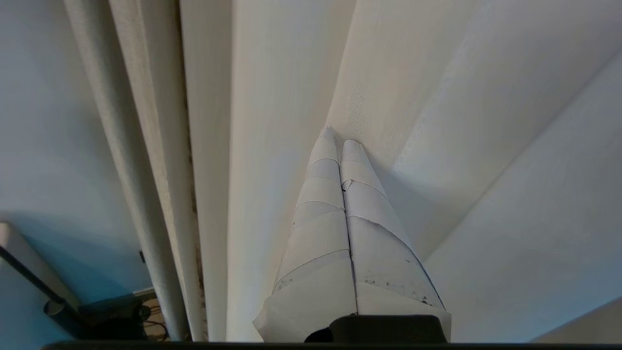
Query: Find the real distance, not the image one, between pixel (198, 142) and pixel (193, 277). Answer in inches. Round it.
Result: 11 inches
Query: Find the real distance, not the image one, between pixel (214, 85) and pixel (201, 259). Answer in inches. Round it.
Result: 11 inches
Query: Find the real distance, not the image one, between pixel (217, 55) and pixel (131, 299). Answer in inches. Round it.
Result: 46 inches
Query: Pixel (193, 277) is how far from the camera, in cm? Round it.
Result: 47 centimeters
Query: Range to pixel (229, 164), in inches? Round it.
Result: 12 inches
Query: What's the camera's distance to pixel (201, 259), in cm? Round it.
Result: 43 centimeters
